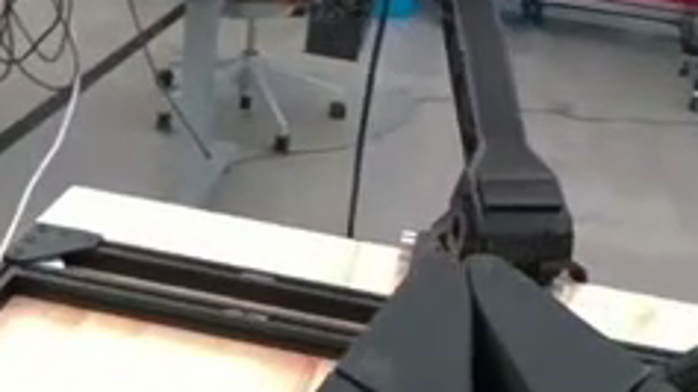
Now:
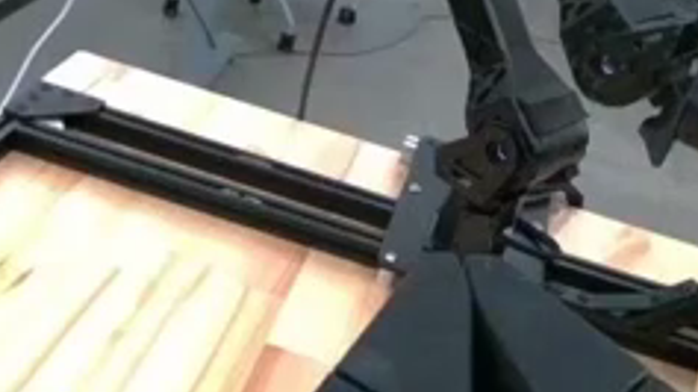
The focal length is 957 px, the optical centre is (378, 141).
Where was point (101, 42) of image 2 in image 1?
[95, 172]
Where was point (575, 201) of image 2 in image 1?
[579, 276]
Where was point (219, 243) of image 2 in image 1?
[229, 364]
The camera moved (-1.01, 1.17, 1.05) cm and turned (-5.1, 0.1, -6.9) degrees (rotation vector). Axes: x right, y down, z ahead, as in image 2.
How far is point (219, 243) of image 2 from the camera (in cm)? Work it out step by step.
Same point in image 1: (229, 364)
Lens distortion: small
With the camera's turn undone = (229, 364) rotated by (5.1, -0.1, 6.9) degrees = (209, 257)
Parallax in y = 257 - 243 = 14 px
Pixels from centre = 257 - 141 = 116 px
Depth = (focal length * move down - pixels from centre * move ahead) / parallax = (957 * 1.17 - 116 * 1.05) / 14 = (1119.69 - 121.8) / 14 = 997.89 / 14 = 71.3 cm
